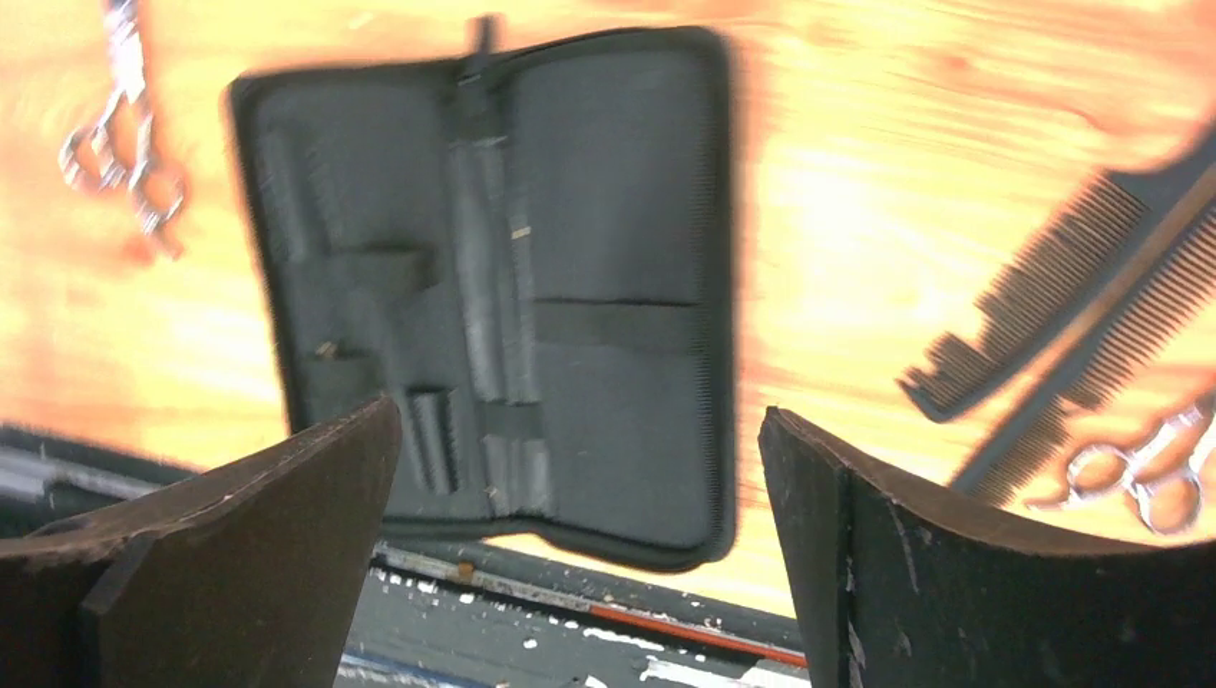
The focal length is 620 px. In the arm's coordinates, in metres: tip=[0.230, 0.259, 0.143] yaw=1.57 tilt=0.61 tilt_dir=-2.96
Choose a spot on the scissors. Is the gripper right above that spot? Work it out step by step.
Scissors: at (136, 172)
Where the gripper would land: (622, 312)
Gap right in the image: about -0.231 m
Gap up in the image: about 0.058 m
Image right, in the arm's axes = (cos(yaw), sin(yaw)) = (cos(1.57), sin(1.57)) = (0.001, 1.000)
Image up, in the arm's axes = (-sin(yaw), cos(yaw)) = (-1.000, 0.001)
Move = gap right * image right + gap up * image up = -0.231 * (0.001, 1.000) + 0.058 * (-1.000, 0.001) = (-0.058, -0.231) m
Goal = tip + move = (0.230, 0.259) + (-0.058, -0.231) = (0.172, 0.028) m
Distance to move = sqrt((-0.058)^2 + (-0.231)^2) = 0.238 m
Lined up (within 0.02 m)? 0.238 >= 0.02, so no
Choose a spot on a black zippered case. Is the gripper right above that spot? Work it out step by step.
Black zippered case: at (492, 189)
Where the gripper would land: (622, 312)
Gap right in the image: about -0.056 m
Gap up in the image: about 0.049 m
Image right, in the arm's axes = (cos(yaw), sin(yaw)) = (cos(1.57), sin(1.57)) = (0.001, 1.000)
Image up, in the arm's axes = (-sin(yaw), cos(yaw)) = (-1.000, 0.001)
Move = gap right * image right + gap up * image up = -0.056 * (0.001, 1.000) + 0.049 * (-1.000, 0.001) = (-0.049, -0.056) m
Goal = tip + move = (0.230, 0.259) + (-0.049, -0.056) = (0.181, 0.203) m
Distance to move = sqrt((-0.049)^2 + (-0.056)^2) = 0.074 m
Lined up (within 0.02 m)? 0.074 >= 0.02, so no
